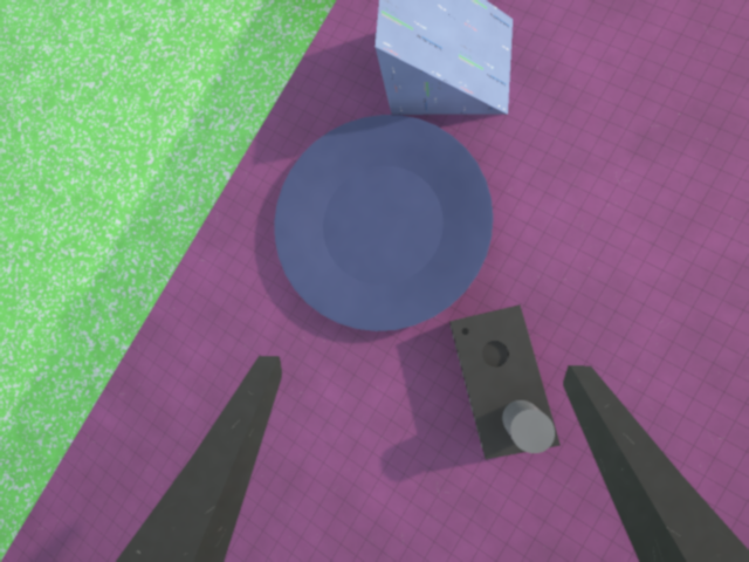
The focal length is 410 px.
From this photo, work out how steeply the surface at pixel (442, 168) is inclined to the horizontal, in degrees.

23°.

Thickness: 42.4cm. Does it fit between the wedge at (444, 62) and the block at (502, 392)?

No.

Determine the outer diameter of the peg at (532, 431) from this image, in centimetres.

3.1cm.

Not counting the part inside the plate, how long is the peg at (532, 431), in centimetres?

4.3cm.

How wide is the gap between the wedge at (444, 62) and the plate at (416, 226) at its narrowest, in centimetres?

1.2cm.

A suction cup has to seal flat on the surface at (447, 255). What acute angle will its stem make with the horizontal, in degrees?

69°.

